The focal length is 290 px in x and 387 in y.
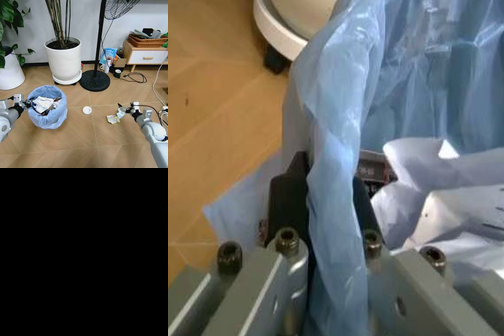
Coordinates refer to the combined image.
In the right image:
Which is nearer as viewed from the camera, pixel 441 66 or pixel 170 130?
pixel 441 66

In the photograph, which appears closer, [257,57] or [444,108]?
[444,108]

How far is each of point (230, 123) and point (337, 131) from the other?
0.583 m

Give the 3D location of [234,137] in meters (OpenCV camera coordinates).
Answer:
(-0.227, -0.052, 0.616)

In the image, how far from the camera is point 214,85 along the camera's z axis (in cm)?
67.3

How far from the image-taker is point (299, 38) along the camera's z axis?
0.660 m

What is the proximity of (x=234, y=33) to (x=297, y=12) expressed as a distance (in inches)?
10.06

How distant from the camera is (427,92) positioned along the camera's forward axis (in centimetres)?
20.4

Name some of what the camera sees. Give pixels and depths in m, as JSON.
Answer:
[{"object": "bin", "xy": [449, 62], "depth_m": 0.197}]

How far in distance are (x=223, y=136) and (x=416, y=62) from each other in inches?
20.12

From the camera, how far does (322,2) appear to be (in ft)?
1.955

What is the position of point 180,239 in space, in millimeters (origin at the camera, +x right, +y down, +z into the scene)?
(-279, 97, 479)

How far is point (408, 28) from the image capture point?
17.7cm

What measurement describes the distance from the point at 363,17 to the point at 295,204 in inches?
2.53

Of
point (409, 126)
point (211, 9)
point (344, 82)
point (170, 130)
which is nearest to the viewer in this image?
point (344, 82)

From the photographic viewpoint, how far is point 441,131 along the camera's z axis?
0.703 ft

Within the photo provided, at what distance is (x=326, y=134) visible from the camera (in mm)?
102

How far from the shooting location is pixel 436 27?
184 mm
